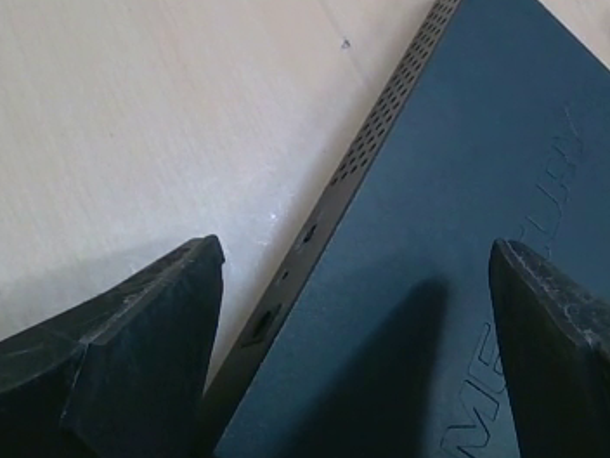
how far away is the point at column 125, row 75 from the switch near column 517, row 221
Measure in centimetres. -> approx. 10.1 centimeters
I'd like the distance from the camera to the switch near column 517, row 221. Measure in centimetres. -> approx. 16.6 centimeters
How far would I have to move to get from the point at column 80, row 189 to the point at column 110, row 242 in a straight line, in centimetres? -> approx. 1.3 centimeters
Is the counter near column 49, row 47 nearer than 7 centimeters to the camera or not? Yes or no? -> no
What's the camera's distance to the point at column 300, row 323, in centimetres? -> approx. 13.4 centimeters
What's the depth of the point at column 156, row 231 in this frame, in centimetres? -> approx. 15.4 centimeters
